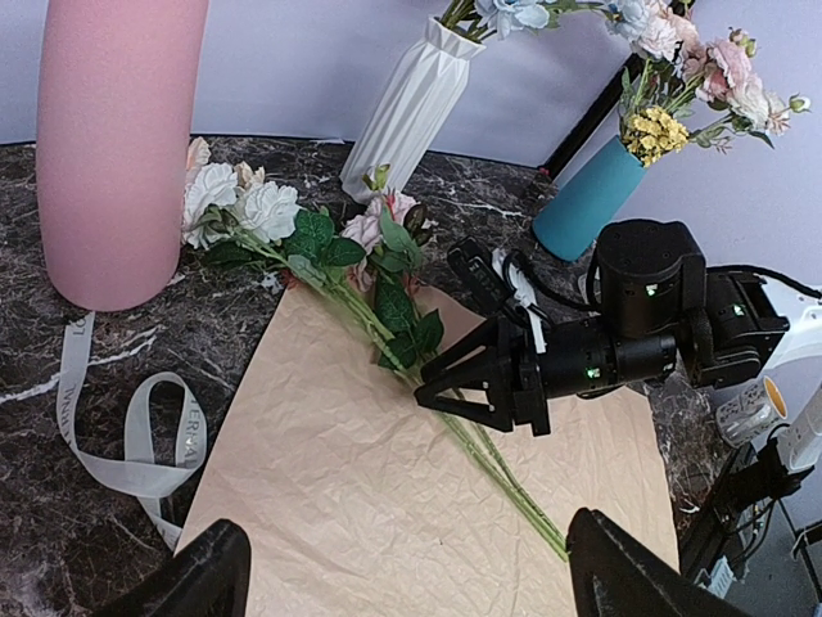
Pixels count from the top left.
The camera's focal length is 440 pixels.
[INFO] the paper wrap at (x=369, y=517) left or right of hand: Left
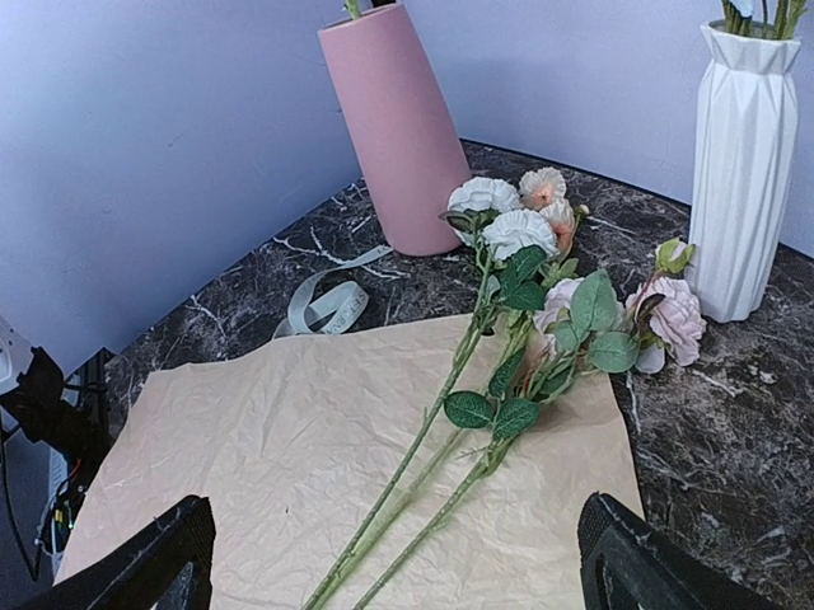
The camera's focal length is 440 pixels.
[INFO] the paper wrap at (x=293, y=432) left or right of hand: Left
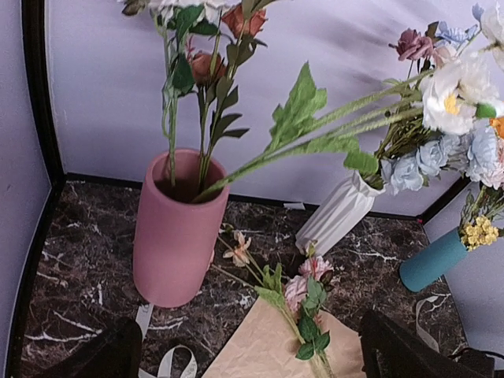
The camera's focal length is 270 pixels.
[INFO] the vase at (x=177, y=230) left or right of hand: Left
